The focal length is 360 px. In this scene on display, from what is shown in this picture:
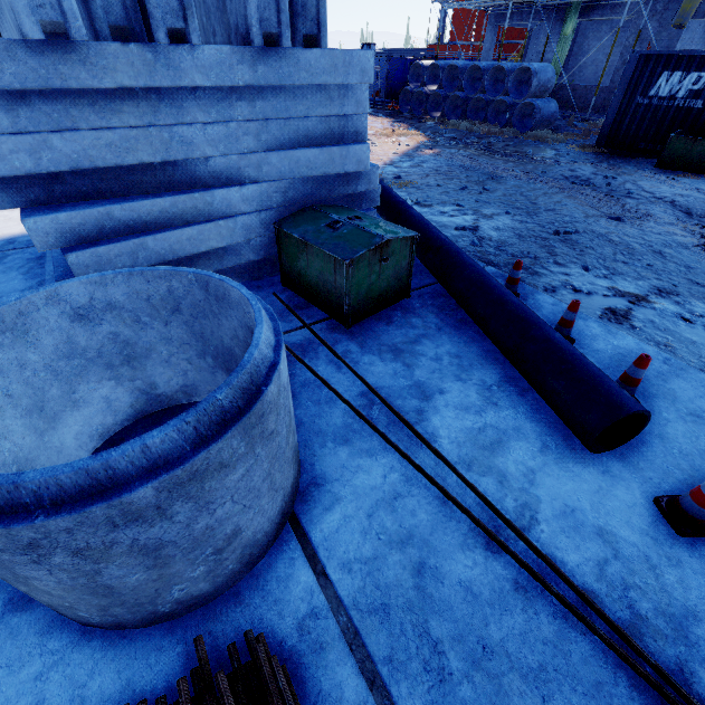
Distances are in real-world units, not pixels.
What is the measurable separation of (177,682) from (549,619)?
188 cm

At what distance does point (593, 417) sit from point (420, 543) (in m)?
1.54

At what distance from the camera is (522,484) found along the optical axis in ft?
8.36

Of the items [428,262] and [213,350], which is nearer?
[213,350]

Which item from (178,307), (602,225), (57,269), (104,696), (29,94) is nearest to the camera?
(104,696)

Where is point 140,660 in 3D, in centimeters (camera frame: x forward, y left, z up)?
(178, 106, -154)

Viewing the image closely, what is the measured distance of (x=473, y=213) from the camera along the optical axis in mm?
6816

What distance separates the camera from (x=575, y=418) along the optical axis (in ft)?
8.82

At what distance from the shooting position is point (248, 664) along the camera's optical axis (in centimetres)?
169

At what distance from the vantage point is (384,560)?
7.06 ft

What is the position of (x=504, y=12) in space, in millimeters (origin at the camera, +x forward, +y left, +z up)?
(17980, -7621, 17035)

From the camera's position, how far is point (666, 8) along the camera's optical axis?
522 inches

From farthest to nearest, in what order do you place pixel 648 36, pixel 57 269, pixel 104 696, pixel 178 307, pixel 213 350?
pixel 648 36 > pixel 57 269 > pixel 213 350 > pixel 178 307 > pixel 104 696

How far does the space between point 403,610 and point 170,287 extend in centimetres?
241

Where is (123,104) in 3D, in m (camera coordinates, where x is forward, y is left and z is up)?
(3.22, 2.05, 2.23)

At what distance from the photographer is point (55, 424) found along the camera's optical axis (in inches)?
92.2

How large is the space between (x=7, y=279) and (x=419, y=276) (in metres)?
5.48

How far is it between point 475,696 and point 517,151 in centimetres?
1486

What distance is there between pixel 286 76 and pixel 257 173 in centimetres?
99

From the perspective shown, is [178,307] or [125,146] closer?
[178,307]

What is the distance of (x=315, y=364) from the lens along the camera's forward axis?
11.5ft

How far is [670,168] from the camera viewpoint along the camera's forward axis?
32.3 feet

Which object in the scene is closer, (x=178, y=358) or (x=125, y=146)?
(x=178, y=358)
